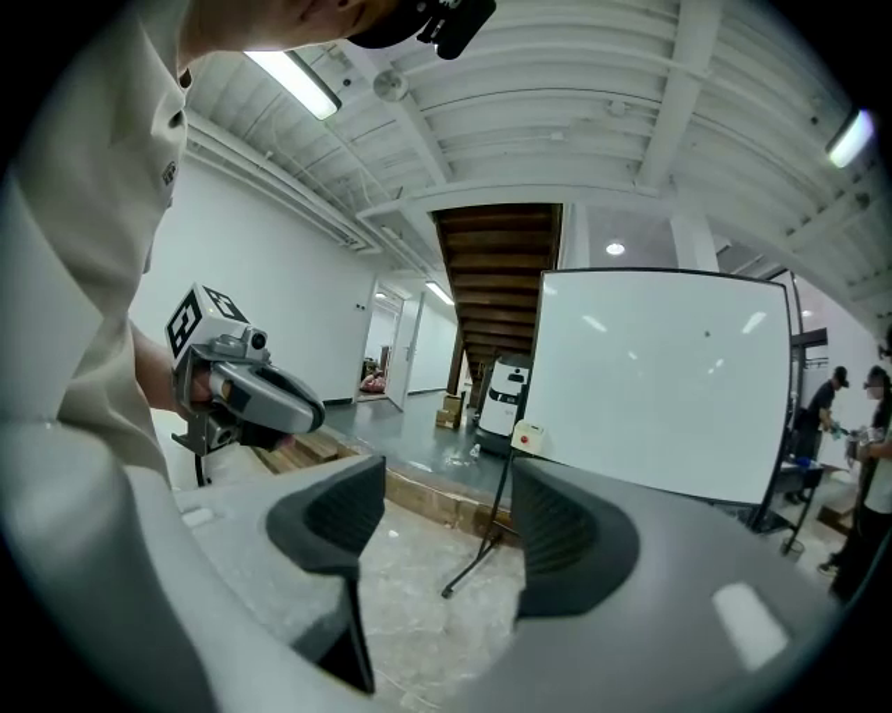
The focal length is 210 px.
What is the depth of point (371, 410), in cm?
304.2
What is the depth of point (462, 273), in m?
2.652
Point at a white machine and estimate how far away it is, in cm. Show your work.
Location: (509, 375)
Edge pixels: (486, 449), (513, 355)
Span in pixels = sqrt((513 - 486)**2 + (449 - 355)**2) = 98 px
True span ~ 100.4 cm
Distance from the camera = focal length * true span / span in pixels = 210 * 100.4 / 98 = 215.1 cm
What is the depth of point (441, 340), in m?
5.015
